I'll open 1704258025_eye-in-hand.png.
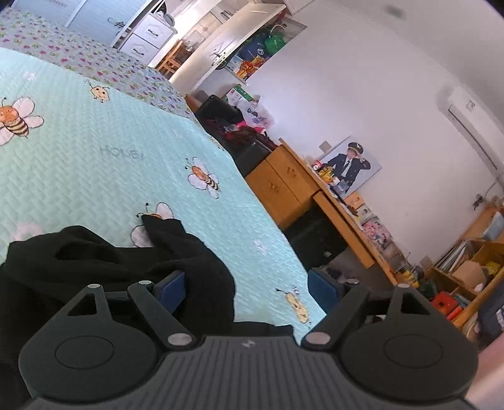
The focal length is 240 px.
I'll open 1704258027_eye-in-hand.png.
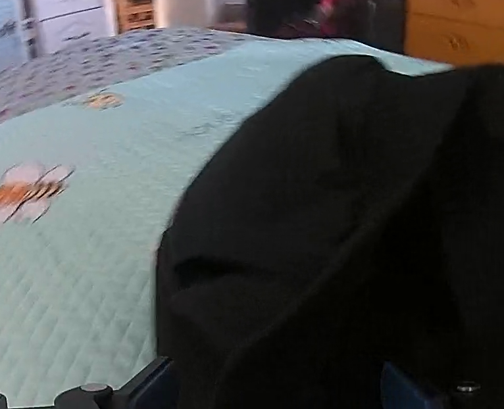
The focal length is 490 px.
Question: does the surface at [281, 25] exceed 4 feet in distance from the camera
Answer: Yes

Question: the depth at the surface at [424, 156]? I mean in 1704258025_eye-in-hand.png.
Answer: I'd estimate 4.7 feet.

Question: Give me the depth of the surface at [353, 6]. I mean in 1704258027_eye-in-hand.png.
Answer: Depth: 5.5 feet.

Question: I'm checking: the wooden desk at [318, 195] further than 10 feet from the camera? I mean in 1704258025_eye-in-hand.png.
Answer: No

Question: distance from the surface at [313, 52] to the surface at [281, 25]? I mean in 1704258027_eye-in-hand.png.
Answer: About 3.3 feet.

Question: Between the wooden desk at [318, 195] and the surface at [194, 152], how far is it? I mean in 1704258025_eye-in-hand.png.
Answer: Around 2.7 feet, point to point.

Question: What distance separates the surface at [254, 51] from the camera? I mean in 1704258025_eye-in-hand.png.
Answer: About 7.4 feet.

